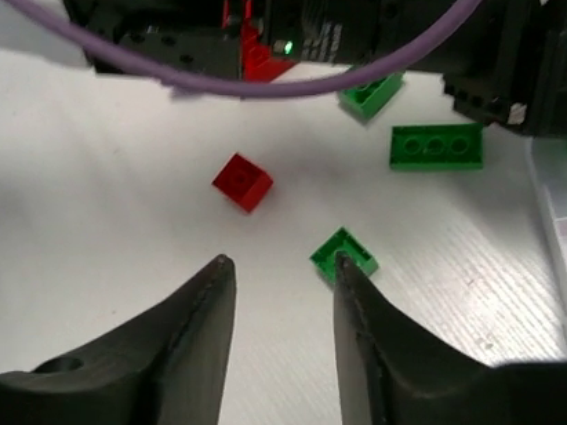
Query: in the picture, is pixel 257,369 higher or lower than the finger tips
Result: In the picture, pixel 257,369 appears lower than the finger tips.
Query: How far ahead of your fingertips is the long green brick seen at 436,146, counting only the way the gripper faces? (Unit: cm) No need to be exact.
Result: That'd be 19 cm.
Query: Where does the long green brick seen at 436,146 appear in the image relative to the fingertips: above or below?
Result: In the image, the long green brick seen at 436,146 is above the fingertips.
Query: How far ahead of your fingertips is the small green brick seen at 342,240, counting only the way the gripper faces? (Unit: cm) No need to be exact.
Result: That'd be 13 cm.
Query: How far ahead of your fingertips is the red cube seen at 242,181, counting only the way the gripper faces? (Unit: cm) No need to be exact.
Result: That'd be 19 cm.
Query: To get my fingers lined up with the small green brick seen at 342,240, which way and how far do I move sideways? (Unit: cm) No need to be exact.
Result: About 3 cm right, I think.
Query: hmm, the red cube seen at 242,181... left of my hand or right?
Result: I'm going with left.
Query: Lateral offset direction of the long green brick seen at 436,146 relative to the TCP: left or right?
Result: Right!
